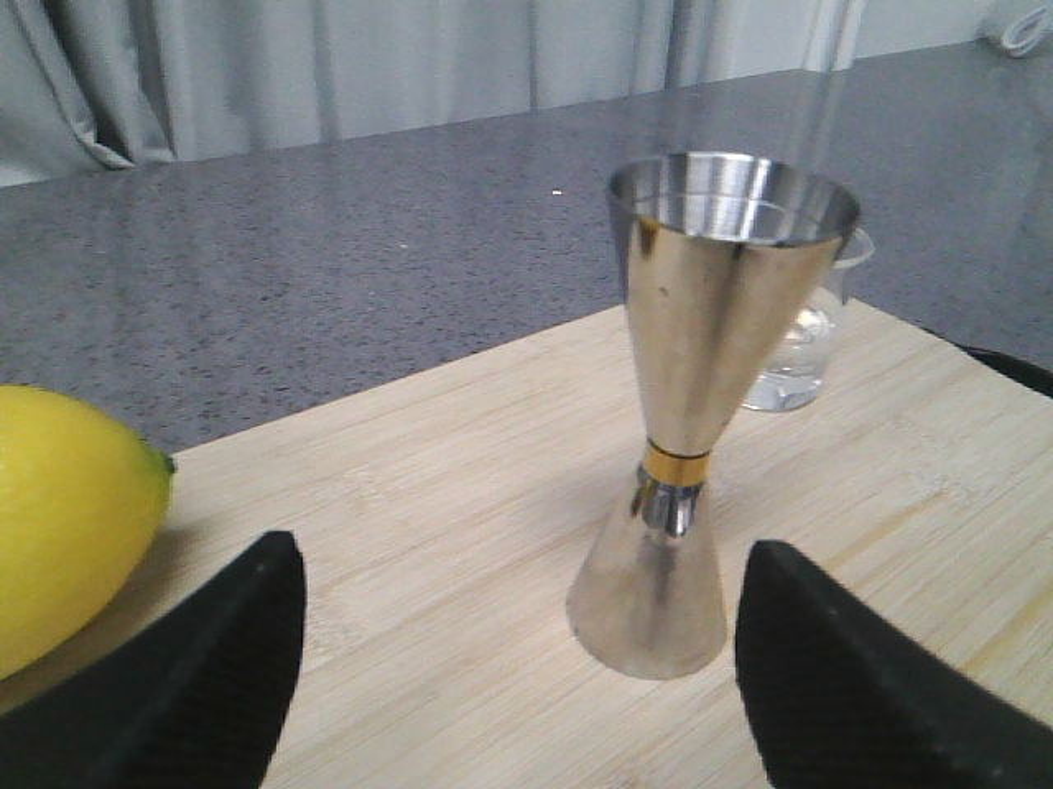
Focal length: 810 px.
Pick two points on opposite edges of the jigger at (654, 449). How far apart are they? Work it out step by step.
Actual size ≈ 12.3 cm
Edge pixels: (590, 653), (747, 155)
Apparent size = √((747 - 590)² + (653 - 155)²) = 522 px
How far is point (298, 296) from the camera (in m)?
0.387
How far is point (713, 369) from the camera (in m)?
0.152
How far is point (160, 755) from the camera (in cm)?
7.1
